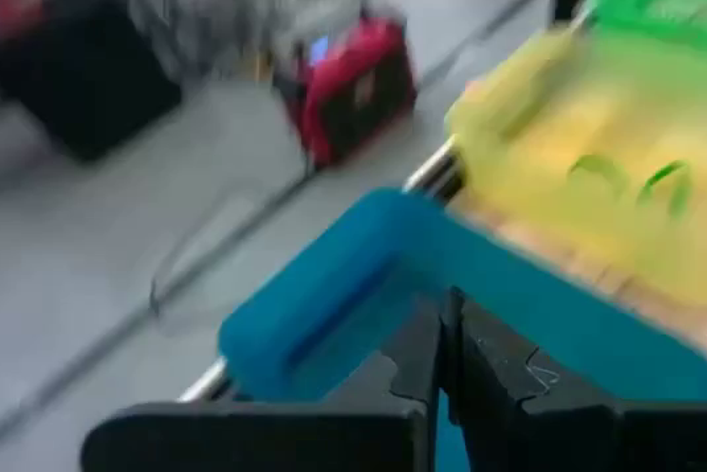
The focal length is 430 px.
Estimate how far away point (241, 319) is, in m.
0.207
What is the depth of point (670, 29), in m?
0.308
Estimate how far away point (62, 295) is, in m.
1.547
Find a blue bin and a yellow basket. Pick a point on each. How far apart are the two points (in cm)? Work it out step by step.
Blue bin: pixel (397, 251), depth ≈ 26.9 cm
Yellow basket: pixel (637, 143), depth ≈ 30.5 cm
Offset across the image ≈ 18.8 cm
Depth offset = 30.5 - 26.9 = 3.6 cm
Distance = √(offset across the image² + depth offset²) = √(18.8² + 3.6²) = 19.1 cm
